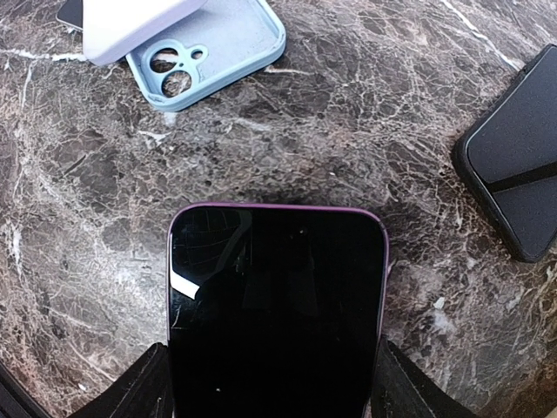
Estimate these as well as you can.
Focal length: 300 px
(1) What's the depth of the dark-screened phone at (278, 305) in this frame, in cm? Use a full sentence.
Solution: The distance between the lens and the dark-screened phone at (278, 305) is 9.5 centimetres.
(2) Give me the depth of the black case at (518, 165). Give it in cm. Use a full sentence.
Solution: The depth of the black case at (518, 165) is 11.0 centimetres.
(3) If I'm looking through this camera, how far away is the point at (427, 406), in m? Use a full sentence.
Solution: The camera is separated from the point at (427, 406) by 0.055 metres.
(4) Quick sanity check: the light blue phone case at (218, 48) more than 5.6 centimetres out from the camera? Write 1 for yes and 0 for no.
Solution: 1
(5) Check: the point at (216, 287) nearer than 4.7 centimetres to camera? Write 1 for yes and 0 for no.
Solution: 0
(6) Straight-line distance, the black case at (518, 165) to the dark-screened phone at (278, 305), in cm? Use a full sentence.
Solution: The distance from the black case at (518, 165) to the dark-screened phone at (278, 305) is 13.1 centimetres.
